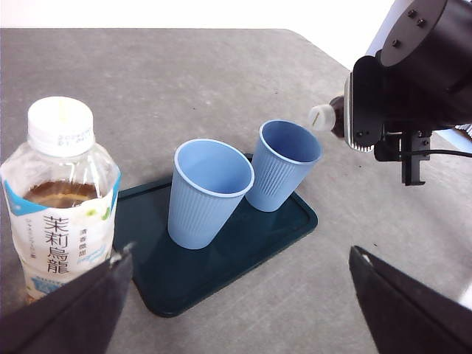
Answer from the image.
**If a sonar at the camera pinged, whose echo would come back last, the blue cup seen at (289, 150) or the bottle seen at (61, 178)?**
The blue cup.

**If this were one lens of a stereo pair, which would show the smaller disparity between left and right images: the cap seen at (60, 121) or the blue cup?**
The blue cup.

**If someone pokes the left side of the cap seen at (60, 121) from the camera's perspective, does it slide closer or farther with respect to the blue cup?**
Closer.

**If the blue cup and the bottle seen at (61, 178) are sorted by x with reverse=False, which ends up last, the blue cup or the bottle seen at (61, 178)?**
The blue cup.

**A graduated filter darkens the photo progressively toward its top edge. Which of the bottle seen at (61, 178) or the cap seen at (60, 121) gets darkened more?**
The cap.

